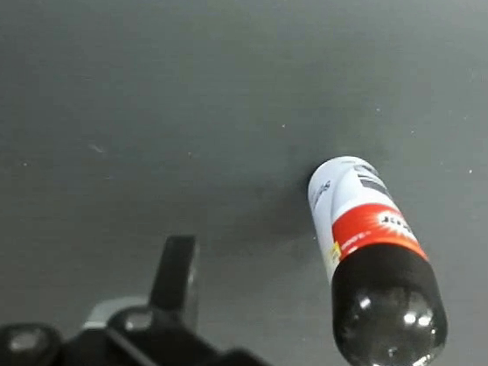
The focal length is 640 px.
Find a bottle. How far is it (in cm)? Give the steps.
Position in the image: (386, 306)
Edge pixels: (328, 275), (426, 257)
Apparent span = √((426 - 328)² + (275 - 257)²) = 100 px
True span ≈ 4.8 cm
Distance from the camera = focal length · true span / apparent span = 640 · 4.8 / 100 = 30.7 cm
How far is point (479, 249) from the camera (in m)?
0.477
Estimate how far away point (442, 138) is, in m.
0.445
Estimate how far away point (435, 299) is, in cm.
29.5
